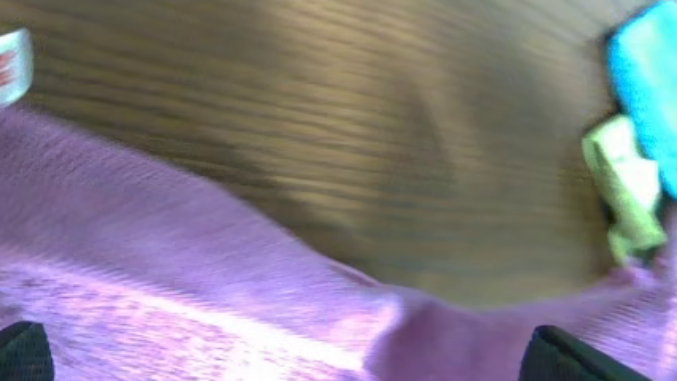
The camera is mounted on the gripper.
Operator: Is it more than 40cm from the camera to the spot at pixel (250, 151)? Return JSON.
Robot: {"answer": false}
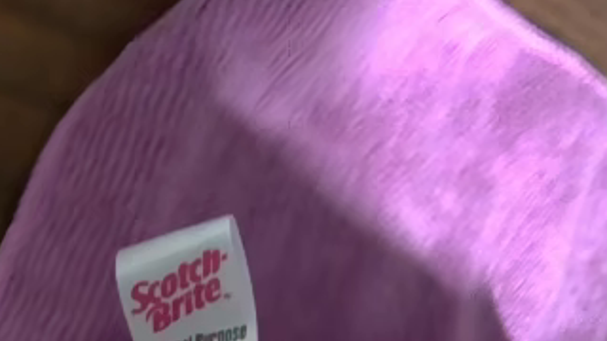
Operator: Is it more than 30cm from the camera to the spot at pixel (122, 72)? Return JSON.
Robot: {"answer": false}
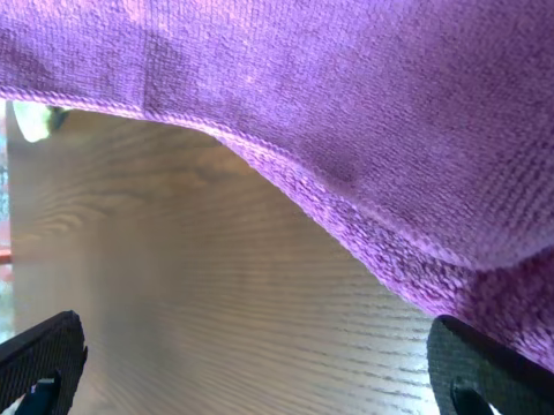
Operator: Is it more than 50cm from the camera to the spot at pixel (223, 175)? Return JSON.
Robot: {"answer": false}
